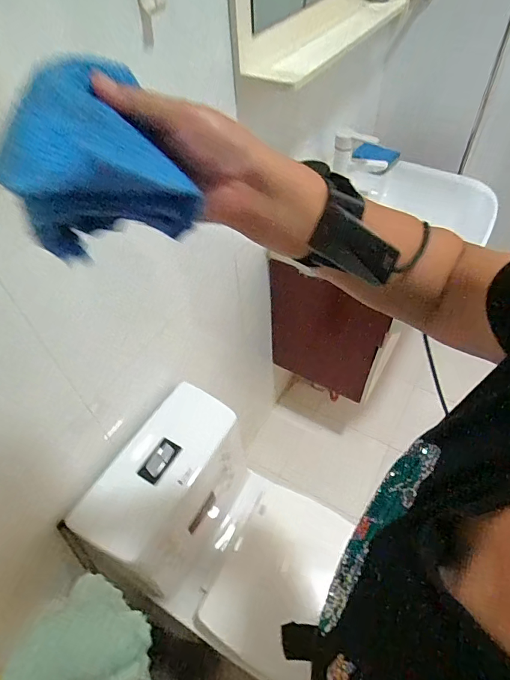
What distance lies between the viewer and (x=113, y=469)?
0.793 m

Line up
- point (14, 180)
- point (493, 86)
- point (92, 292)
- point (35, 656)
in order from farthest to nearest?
1. point (92, 292)
2. point (493, 86)
3. point (35, 656)
4. point (14, 180)

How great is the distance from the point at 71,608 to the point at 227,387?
1311 mm

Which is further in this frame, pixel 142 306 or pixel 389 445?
pixel 389 445

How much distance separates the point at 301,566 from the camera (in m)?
0.950

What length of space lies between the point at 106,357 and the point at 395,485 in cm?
144.5

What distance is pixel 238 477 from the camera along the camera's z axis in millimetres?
1059

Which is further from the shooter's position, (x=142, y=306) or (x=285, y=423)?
(x=285, y=423)

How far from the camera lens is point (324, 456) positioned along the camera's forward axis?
5.616ft

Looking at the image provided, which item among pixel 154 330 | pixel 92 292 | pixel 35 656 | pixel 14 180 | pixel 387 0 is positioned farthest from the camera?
pixel 154 330

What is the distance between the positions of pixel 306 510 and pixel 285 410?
2.434ft

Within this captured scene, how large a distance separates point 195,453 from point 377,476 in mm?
1095

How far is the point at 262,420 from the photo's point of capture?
1714 millimetres

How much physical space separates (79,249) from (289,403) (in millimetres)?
1568

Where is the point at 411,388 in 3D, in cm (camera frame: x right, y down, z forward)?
(65.1, 20.3, 171.8)

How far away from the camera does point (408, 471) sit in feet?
1.049

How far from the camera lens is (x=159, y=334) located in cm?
159.8

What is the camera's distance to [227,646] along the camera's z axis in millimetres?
855

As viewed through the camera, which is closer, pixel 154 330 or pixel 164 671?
pixel 164 671

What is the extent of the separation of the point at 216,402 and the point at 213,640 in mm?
495

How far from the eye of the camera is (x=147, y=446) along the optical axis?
82.0 centimetres

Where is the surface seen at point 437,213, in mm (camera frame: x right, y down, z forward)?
(629, -436, 1424)

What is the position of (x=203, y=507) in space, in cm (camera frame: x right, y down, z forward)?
(-10.8, 35.3, 88.5)
